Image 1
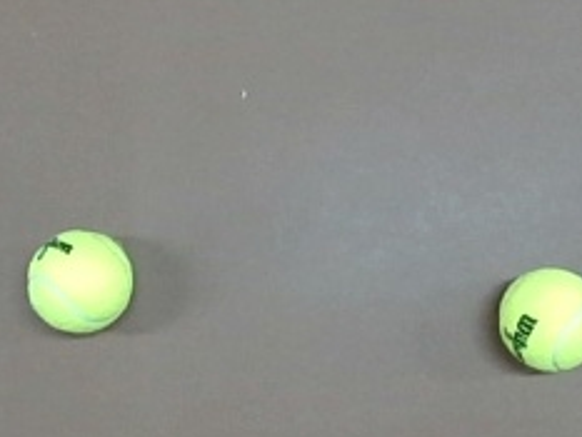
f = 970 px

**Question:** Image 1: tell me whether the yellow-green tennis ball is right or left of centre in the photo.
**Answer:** Left

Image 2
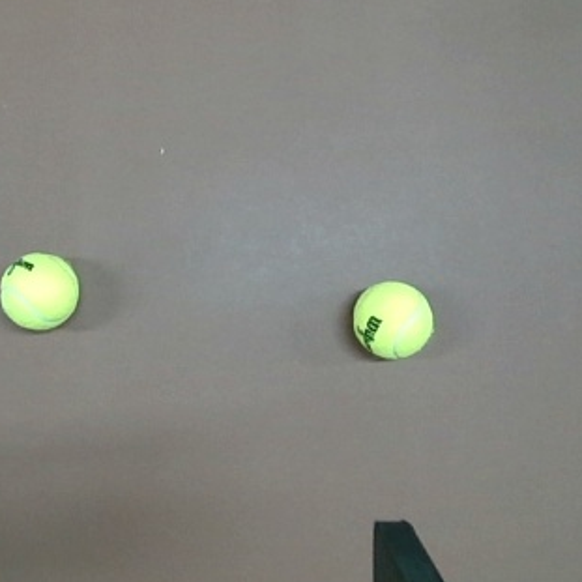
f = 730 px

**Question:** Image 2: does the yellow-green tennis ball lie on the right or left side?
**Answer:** Left

